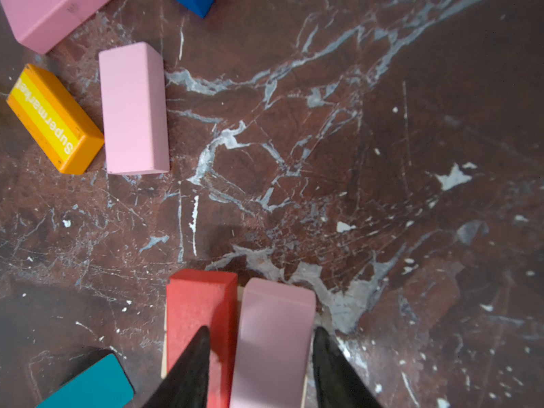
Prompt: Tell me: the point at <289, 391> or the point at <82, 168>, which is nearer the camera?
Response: point at <289, 391>

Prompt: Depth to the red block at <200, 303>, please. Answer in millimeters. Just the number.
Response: 97

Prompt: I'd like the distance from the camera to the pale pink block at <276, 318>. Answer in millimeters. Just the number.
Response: 95

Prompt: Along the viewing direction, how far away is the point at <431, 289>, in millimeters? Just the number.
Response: 110

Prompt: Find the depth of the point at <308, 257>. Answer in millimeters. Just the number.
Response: 118

